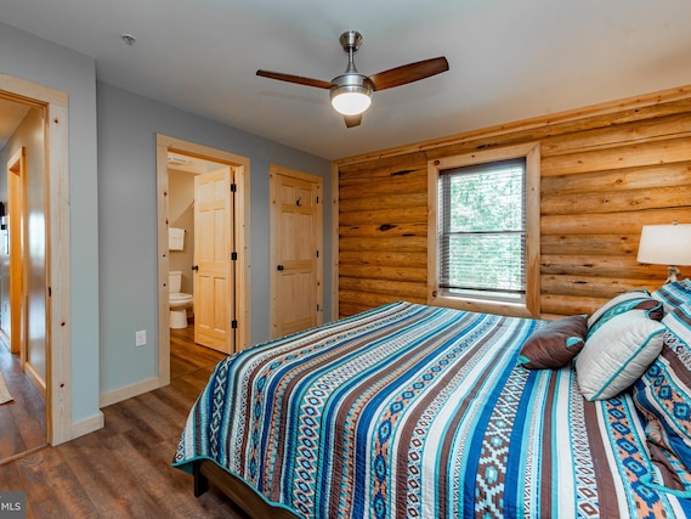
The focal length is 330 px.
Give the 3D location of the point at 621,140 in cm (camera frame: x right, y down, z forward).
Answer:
(238, -103, 299)

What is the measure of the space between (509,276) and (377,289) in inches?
63.1

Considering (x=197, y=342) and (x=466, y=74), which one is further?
(x=197, y=342)

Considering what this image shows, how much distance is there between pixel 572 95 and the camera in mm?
2852

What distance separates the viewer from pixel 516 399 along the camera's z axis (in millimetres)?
1213

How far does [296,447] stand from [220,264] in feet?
9.99

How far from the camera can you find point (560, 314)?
3300 mm

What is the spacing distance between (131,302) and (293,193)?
2.28 m

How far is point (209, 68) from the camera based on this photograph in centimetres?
233

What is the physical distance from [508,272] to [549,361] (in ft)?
7.54

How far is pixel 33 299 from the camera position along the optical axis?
9.24 ft

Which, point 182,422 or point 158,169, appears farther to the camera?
point 158,169

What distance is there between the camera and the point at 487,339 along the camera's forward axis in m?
1.97

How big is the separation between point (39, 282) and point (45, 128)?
53.2 inches

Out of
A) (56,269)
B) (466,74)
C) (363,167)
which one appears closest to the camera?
(56,269)

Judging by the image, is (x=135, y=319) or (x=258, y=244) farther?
(x=258, y=244)

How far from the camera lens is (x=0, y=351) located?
362cm

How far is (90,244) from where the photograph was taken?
2.15 metres

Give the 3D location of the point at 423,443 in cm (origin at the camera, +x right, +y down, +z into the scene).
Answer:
(23, 54, 99)

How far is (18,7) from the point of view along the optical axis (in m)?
1.70

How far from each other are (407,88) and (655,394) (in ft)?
8.04

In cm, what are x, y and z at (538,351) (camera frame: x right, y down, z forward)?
(85, 41, 151)

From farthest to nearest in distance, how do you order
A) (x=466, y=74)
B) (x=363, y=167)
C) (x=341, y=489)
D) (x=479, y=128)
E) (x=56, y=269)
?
1. (x=363, y=167)
2. (x=479, y=128)
3. (x=466, y=74)
4. (x=56, y=269)
5. (x=341, y=489)
